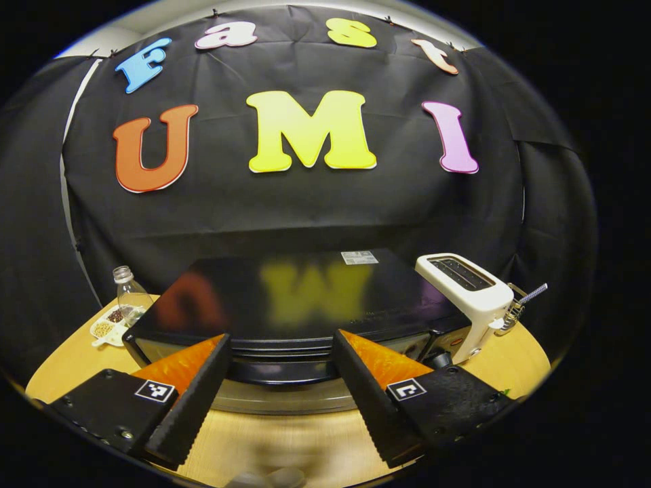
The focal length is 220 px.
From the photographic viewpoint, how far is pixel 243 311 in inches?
6.59

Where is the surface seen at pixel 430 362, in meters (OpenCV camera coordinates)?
(0.105, 0.120, 0.156)

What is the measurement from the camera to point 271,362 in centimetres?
12.9

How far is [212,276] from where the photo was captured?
0.23 m

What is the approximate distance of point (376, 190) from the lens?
21.75 inches

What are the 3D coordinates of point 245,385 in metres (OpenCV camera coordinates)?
(-0.057, 0.131, 0.130)

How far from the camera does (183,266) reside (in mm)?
507

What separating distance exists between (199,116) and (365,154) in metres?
0.47

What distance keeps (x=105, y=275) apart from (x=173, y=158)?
1.769ft

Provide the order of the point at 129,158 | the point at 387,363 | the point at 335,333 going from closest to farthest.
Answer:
the point at 387,363 → the point at 335,333 → the point at 129,158

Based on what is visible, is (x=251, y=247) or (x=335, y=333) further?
(x=251, y=247)

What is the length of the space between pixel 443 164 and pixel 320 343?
26.16 inches

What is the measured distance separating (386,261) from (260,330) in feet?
0.61

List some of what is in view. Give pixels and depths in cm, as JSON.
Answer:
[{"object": "oven", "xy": [287, 305], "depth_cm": 18.0}]

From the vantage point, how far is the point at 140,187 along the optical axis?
1.403 ft

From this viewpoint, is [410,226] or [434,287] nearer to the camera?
[434,287]

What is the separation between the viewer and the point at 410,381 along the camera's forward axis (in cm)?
7.0

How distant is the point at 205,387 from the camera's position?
0.07 metres
